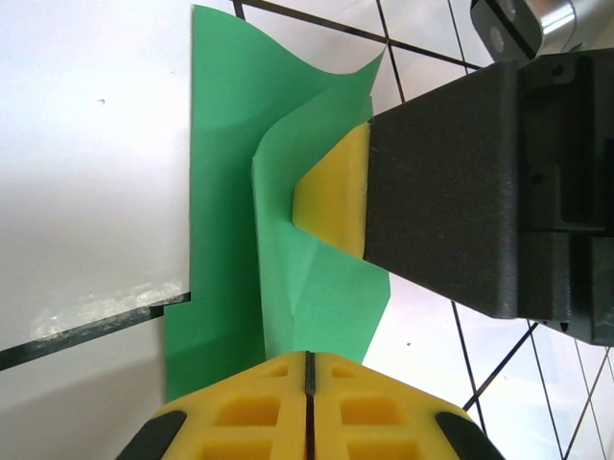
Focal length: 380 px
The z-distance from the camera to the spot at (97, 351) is 3.5 in.
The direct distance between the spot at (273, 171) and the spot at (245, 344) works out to 2.2 in.
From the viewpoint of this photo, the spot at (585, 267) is 3.2 in away.
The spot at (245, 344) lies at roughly 4.6 in from the camera.
